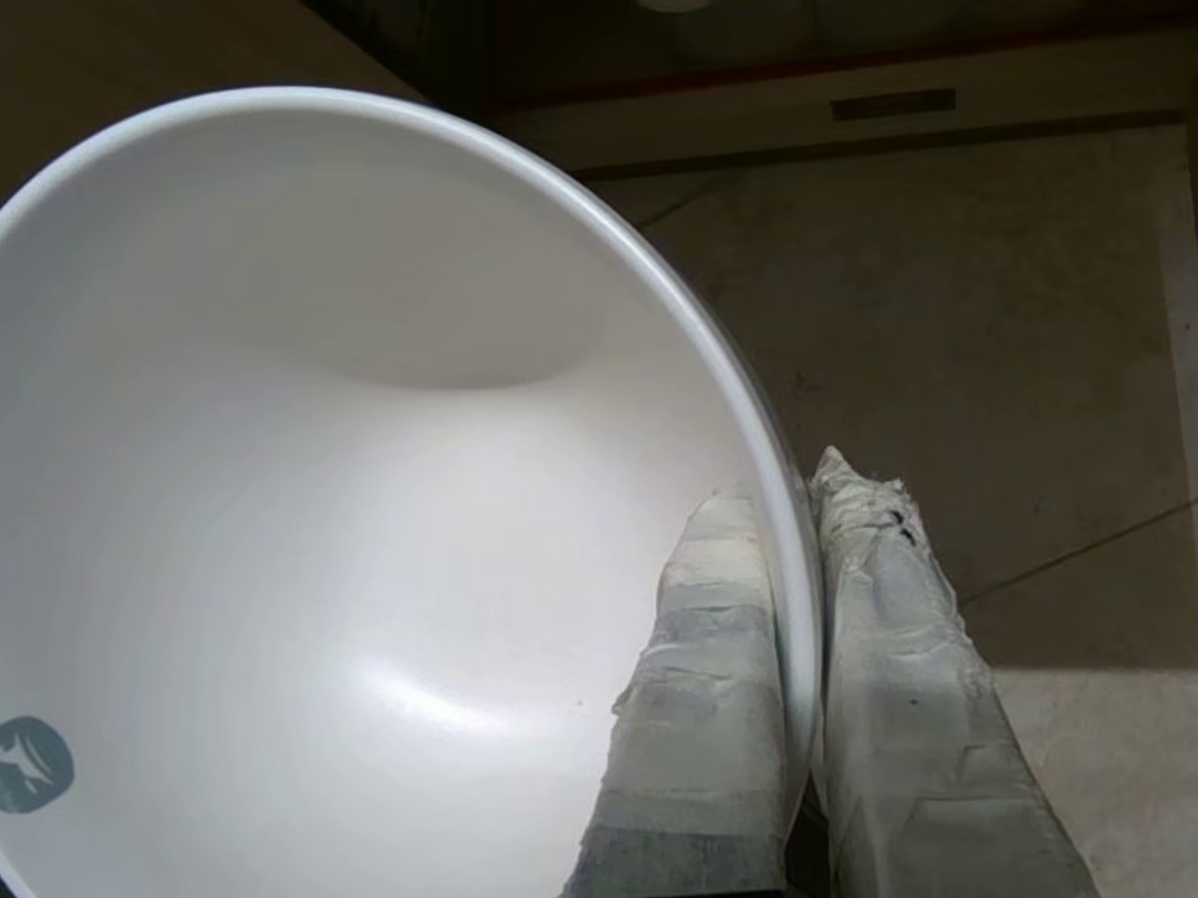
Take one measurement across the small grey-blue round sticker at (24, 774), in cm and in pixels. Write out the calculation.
Physical size ~ 1.2 cm
Edge pixels: (0, 725), (40, 806)
Size in pixels = sqrt((40 - 0)**2 + (806 - 725)**2) = 90 px
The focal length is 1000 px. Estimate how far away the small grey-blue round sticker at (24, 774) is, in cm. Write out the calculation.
Distance = focal length * physical size / size in pixels = 1000 * 1.2 / 90 = 13.3 cm
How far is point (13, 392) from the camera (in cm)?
12.5
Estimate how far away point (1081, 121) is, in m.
0.625
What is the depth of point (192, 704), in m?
0.150
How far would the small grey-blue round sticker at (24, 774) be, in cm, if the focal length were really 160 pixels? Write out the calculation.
Distance = focal length * physical size / size in pixels = 160 * 1.2 / 90 = 2.1 cm
